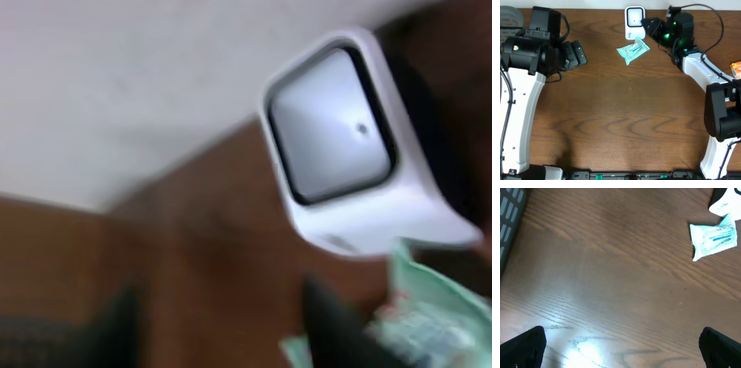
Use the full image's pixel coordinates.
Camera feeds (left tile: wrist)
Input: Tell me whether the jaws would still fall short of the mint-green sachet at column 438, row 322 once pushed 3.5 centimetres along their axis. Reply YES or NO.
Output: YES
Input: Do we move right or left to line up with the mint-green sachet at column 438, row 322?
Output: right
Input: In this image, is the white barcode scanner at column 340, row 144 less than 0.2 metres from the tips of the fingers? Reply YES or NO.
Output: YES
